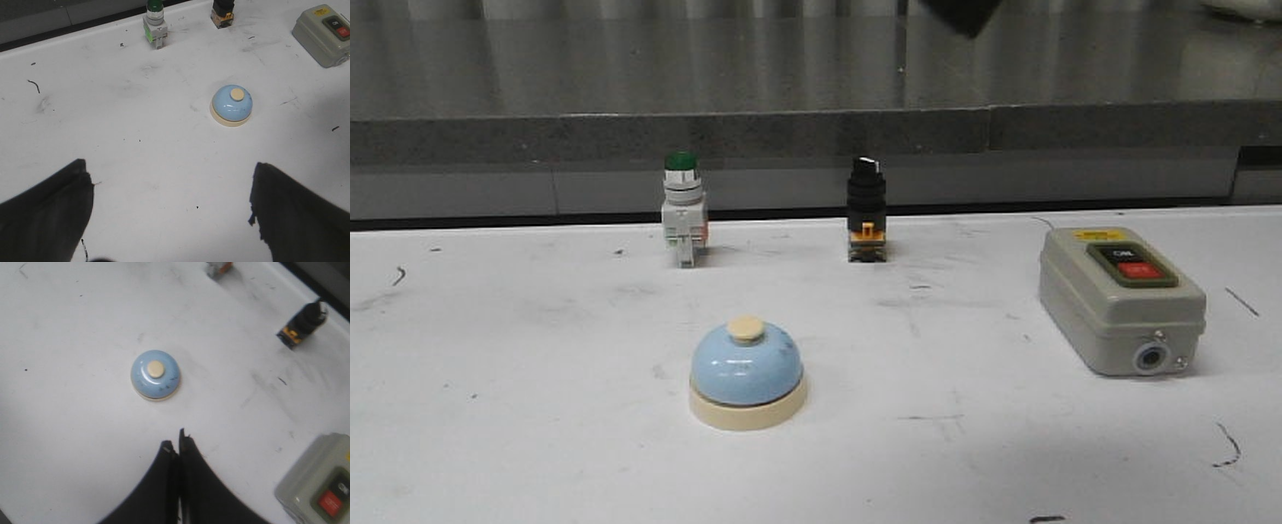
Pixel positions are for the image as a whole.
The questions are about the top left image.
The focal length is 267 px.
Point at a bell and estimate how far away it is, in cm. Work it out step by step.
Position in the image: (233, 105)
Edge pixels: (223, 125), (239, 85)
Size in the image = √((239 - 223)² + (125 - 85)²) = 43 px
Actual size ≈ 6.2 cm
Depth = focal length × actual size / size in the image = 267 × 6.2 / 43 = 38.5 cm
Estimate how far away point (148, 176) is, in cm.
35.9
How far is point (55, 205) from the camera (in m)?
0.081
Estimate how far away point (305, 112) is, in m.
0.423
